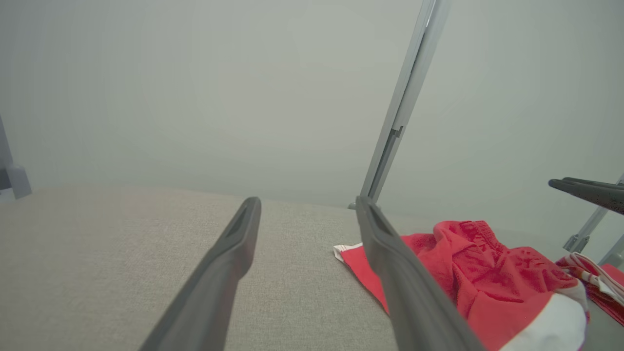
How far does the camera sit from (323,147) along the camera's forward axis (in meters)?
0.684

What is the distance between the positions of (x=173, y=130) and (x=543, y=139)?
112.1cm

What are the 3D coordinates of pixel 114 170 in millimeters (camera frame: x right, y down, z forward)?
(-515, 3, 616)

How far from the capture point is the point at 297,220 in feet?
1.251

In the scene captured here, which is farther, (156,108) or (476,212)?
(476,212)

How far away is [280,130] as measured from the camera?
0.646 metres

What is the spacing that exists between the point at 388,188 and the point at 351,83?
0.360 meters

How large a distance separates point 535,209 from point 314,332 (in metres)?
1.063

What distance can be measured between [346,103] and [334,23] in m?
0.192

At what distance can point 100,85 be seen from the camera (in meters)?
0.533

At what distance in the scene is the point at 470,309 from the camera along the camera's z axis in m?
0.220

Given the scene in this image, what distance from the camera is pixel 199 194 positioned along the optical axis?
0.404 meters

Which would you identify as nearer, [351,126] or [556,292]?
[556,292]

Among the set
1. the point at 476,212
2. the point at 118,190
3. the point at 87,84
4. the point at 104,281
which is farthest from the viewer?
the point at 476,212

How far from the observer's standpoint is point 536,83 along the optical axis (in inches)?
27.11

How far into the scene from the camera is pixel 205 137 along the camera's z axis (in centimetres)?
62.1

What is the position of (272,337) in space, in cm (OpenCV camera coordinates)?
(-3.3, 14.3, 20.2)

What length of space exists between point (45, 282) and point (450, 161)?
0.898 metres

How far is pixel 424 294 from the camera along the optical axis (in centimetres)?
6.1

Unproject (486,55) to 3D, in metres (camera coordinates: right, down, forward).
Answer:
(0.484, -0.317, 0.649)

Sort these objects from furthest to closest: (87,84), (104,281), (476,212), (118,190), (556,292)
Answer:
1. (476,212)
2. (87,84)
3. (118,190)
4. (556,292)
5. (104,281)

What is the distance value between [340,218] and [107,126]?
0.597 metres

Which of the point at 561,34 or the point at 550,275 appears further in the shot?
the point at 561,34
